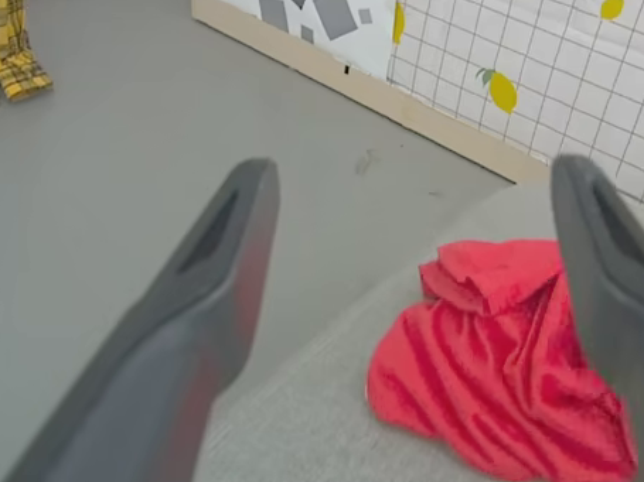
camera-to-spot at pixel (211, 101) minus camera-to-point at (496, 368)? (in mm) Roughly is fine.
That's about 970 mm.

Give the depth of the spot at pixel (537, 123) relative to the camera. (in mm) Roughly is fine.
Estimated at 1095 mm.

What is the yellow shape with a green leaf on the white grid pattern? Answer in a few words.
A printed lemon

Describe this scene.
Two dark gripper fingers reach in from the bottom of the view, with a crumpled red cloth lying on a light grey surface near the right one. Behind them is a plain grey area bordered by a pale strip, and beyond that a white covering with a black grid and yellow lemons. A bit of yellow and black plaid fabric shows in the top left corner.

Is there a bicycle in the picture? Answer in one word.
No

Estimate the distance between the camera and the spot at pixel (422, 212). (in mm) Roughly is fine.
Somewhere near 1109 mm.

